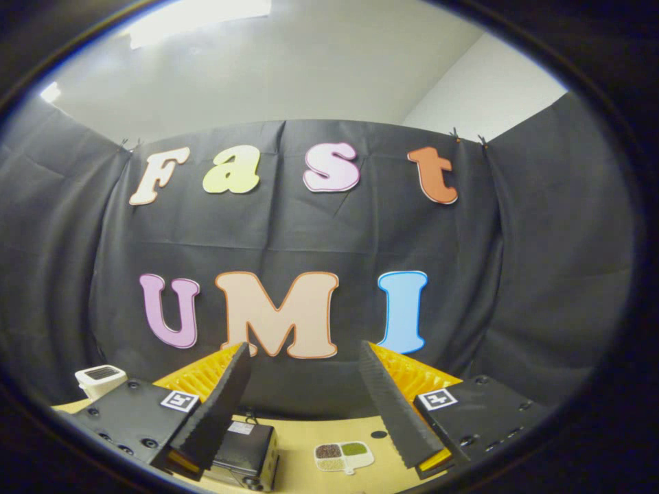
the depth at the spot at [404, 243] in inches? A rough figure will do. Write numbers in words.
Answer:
twenty-seven inches
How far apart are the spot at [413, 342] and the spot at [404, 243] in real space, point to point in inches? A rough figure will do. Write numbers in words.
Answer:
fourteen inches
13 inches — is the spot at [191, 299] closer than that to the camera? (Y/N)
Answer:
N
